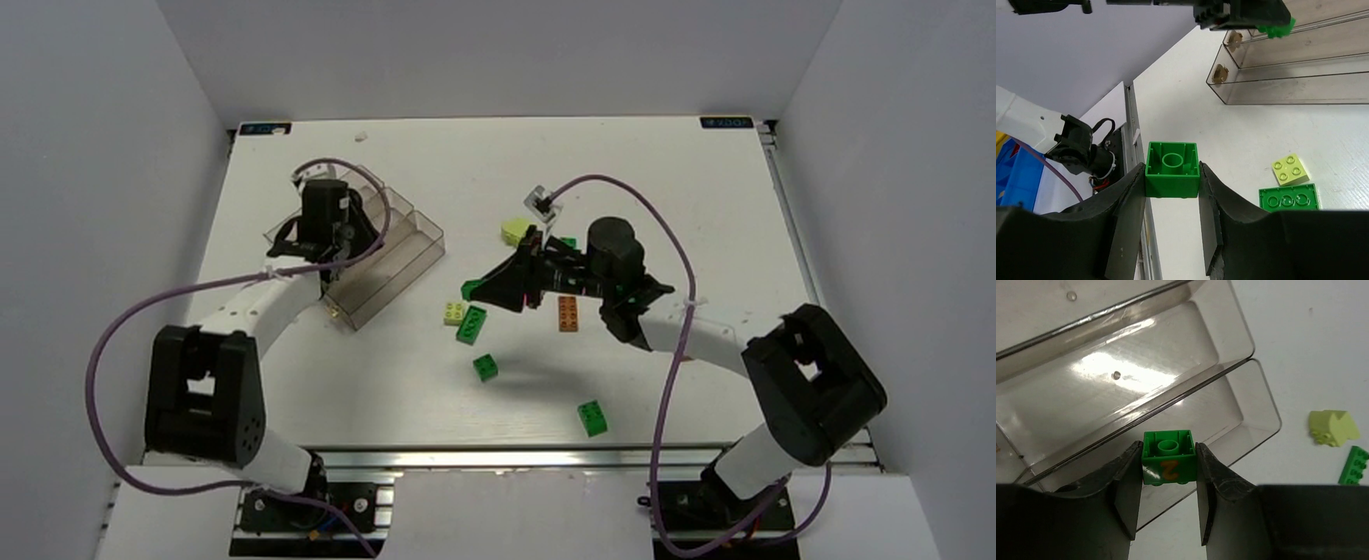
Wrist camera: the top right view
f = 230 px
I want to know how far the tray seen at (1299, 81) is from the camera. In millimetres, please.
336 mm.
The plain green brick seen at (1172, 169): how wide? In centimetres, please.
3.1 cm.
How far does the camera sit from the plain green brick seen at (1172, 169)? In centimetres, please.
13.5 cm.
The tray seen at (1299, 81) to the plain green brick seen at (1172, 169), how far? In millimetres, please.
289 mm.
